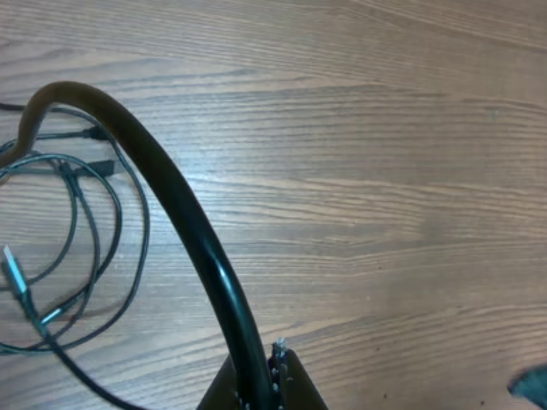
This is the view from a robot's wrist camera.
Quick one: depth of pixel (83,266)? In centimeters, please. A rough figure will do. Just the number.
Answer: 42
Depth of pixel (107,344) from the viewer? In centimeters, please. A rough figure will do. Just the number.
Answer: 42
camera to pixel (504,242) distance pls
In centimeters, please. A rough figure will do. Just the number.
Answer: 60
